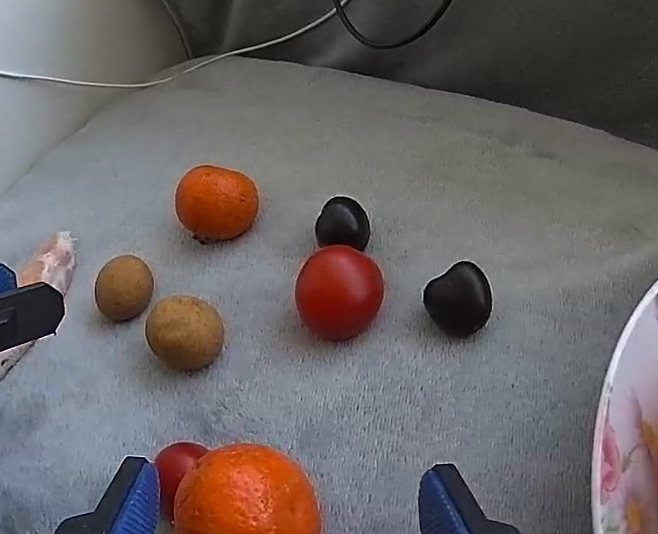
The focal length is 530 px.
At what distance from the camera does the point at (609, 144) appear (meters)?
Depth: 0.236 m.
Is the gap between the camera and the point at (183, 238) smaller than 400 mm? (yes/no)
yes
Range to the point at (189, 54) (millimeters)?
The depth is 417 mm.
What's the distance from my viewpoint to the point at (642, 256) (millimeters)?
Looks like 184 mm.
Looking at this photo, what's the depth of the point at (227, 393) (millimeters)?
Looks like 178 mm.
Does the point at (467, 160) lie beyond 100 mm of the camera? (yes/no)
yes
